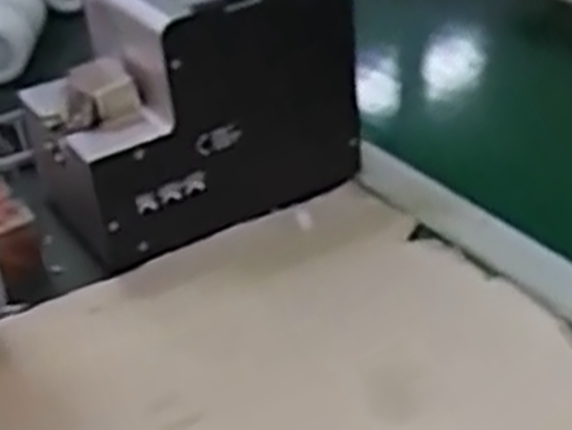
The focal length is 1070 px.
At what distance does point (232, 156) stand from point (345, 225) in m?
0.082

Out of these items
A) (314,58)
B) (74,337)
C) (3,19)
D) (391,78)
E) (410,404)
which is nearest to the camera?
(410,404)

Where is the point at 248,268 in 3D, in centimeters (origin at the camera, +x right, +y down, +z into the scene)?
(-2.2, 3.1, 62.8)

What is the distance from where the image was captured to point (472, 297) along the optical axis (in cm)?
57.3

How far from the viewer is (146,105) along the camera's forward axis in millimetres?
628

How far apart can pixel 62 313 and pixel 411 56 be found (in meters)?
1.261

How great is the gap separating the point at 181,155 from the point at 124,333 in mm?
108

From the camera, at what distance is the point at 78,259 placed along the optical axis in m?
0.636

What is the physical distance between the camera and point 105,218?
60.8 cm

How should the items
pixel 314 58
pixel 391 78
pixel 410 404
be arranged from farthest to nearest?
pixel 391 78 > pixel 314 58 > pixel 410 404

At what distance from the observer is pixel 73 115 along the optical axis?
2.008 feet

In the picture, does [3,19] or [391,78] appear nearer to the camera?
[3,19]

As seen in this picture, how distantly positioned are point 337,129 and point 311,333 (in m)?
0.163

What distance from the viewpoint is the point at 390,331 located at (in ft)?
1.836

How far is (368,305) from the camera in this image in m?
0.581

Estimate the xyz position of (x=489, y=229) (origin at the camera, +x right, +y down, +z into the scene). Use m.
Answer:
(0.130, 0.010, 0.690)

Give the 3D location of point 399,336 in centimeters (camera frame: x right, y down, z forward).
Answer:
(5.9, 6.3, 55.8)

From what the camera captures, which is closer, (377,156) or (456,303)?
(456,303)

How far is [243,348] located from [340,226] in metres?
0.127

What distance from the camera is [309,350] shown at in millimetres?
557

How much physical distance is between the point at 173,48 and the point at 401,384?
8.46 inches

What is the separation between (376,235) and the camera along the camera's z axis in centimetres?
64.3

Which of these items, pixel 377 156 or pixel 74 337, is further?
pixel 377 156
